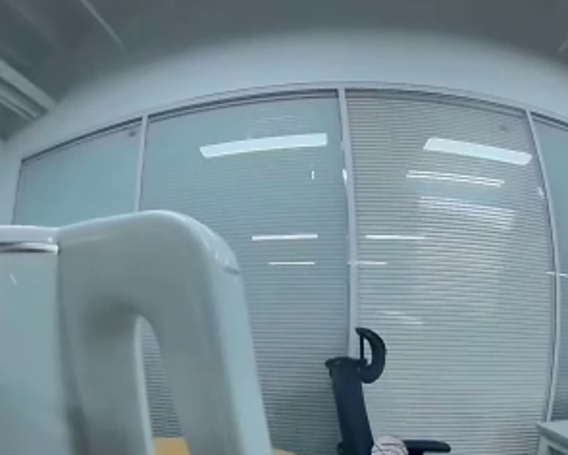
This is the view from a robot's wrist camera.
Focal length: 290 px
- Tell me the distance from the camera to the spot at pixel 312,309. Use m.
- 1.25 metres.
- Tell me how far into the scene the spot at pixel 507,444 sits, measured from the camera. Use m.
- 0.97 metres.
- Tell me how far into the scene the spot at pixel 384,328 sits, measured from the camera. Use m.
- 1.20 metres.
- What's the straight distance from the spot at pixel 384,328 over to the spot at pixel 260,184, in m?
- 0.88 metres.
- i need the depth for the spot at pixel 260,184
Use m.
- 1.45 metres.
